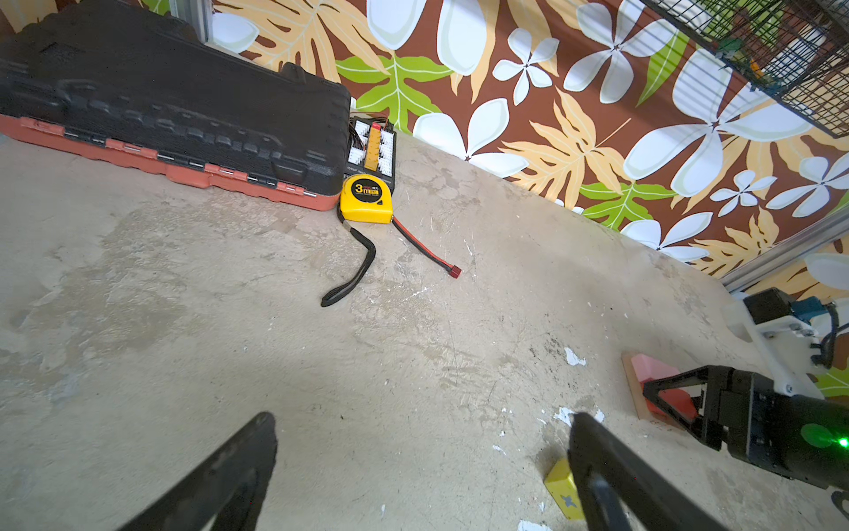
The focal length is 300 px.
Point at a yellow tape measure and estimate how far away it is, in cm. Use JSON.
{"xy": [367, 198], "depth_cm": 33.5}
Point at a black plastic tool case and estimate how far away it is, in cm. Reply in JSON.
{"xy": [113, 82], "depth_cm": 24.1}
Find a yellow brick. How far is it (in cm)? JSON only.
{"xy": [561, 487], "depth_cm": 23.5}
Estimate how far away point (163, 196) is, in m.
0.27
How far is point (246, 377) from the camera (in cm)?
21.0
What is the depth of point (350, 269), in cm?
29.9
